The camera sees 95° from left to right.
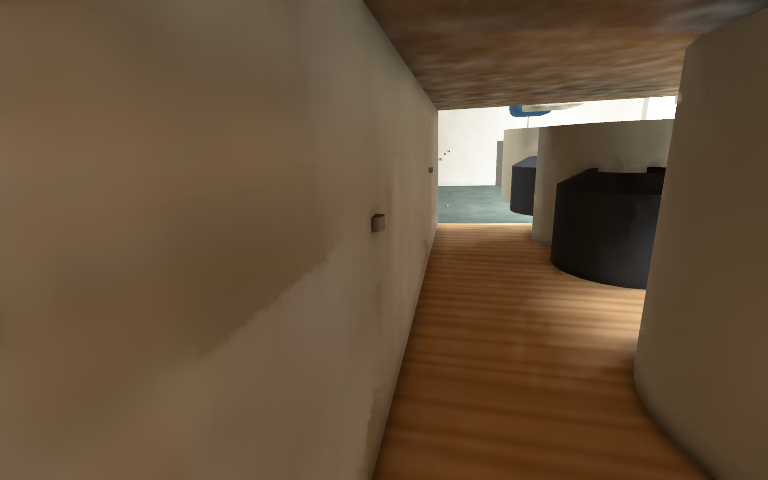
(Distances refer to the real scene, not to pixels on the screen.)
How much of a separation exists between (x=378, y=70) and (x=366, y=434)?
37.6 cm

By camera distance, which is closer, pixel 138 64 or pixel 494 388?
pixel 138 64

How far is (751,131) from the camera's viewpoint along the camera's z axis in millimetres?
303

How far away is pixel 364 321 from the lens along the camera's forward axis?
0.335m

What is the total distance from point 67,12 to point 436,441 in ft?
1.519

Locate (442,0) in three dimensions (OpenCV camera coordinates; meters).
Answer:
(0.053, -0.218, 0.321)

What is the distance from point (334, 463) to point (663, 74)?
3.249ft

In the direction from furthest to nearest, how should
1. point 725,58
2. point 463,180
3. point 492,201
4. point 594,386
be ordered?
point 463,180
point 492,201
point 594,386
point 725,58

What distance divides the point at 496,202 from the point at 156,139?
15.043 feet

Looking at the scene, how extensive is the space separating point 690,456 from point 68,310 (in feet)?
1.802

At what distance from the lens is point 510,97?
1.083m

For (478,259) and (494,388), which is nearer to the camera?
(494,388)

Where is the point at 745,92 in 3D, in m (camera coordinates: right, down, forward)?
(0.315, -0.129, 0.307)

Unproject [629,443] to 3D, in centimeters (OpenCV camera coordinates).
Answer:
(28.0, 23.2, 40.2)

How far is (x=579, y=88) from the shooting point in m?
0.947

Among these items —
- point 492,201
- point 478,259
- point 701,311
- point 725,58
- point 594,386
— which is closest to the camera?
point 725,58

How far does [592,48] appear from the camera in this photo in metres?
0.520

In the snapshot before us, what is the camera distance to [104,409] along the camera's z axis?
0.287ft

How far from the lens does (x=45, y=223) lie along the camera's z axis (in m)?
0.075

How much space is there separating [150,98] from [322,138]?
131 millimetres

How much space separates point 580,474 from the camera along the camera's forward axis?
1.205 feet

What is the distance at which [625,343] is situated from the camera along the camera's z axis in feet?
1.950

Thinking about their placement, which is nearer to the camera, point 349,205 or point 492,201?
point 349,205
